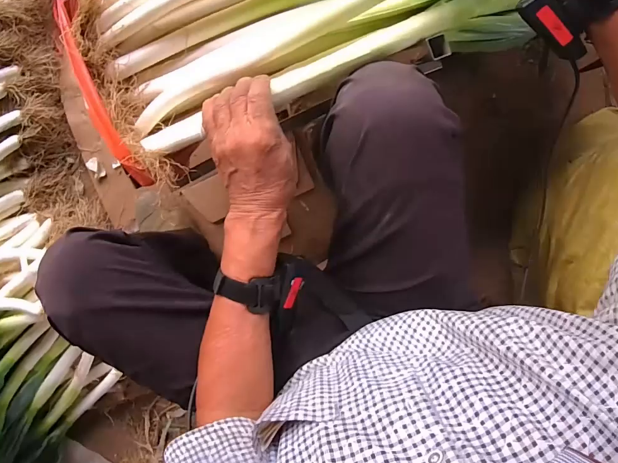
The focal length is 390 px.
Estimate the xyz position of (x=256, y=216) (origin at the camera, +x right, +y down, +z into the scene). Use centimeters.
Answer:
(-5.0, -1.4, 37.3)

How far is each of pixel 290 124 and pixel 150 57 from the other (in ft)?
1.257

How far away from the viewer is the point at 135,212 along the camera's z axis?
72.3 centimetres

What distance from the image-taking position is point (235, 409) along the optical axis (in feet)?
1.237

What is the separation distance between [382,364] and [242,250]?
17.0cm

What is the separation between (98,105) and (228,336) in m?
0.281

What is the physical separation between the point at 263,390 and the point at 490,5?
19.10 inches

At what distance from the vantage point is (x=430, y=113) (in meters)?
0.317

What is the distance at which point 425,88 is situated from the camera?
0.319 metres

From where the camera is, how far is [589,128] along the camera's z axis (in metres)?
0.826

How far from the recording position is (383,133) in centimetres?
32.1

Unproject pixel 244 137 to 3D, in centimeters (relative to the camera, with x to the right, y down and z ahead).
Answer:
(-6.2, -8.6, 35.2)

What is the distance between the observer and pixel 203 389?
0.382m

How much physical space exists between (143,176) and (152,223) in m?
0.361

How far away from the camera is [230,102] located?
0.364 metres

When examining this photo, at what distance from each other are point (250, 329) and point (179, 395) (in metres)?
0.154

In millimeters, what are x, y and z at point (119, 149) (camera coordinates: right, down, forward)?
(-201, -78, 366)

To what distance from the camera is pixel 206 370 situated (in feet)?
1.268
